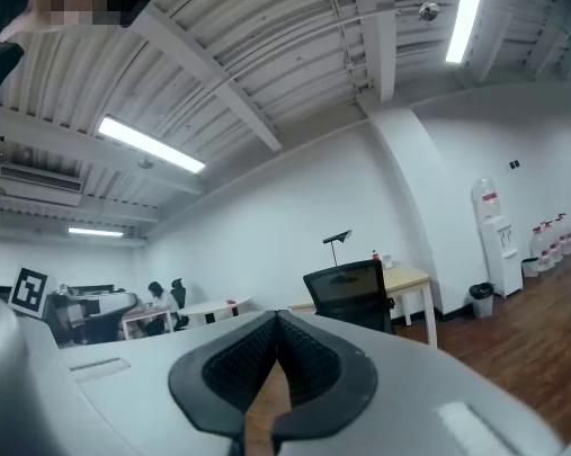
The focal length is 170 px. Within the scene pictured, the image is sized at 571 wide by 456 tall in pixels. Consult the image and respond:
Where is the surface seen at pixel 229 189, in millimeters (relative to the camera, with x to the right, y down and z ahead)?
(-1030, -705, 2979)

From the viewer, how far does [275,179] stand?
261.7cm

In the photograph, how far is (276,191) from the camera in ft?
8.49

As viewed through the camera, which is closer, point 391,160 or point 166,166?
point 391,160

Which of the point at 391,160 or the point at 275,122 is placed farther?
the point at 275,122

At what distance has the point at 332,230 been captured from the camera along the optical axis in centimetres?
222.3

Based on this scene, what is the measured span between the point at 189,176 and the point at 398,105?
3601 mm

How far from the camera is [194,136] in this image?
6.993 ft

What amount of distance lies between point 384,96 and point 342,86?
0.58m

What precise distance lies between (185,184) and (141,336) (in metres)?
3.03

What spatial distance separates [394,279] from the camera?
112.4 centimetres

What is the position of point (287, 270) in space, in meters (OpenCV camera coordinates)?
(0.035, 0.620, 2.422)

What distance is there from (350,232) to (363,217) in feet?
1.93

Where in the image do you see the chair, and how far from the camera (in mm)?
(347, 288), 1036 mm

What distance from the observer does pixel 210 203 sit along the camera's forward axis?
3145 millimetres

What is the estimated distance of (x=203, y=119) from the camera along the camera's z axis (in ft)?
6.28

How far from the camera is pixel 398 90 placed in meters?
1.85
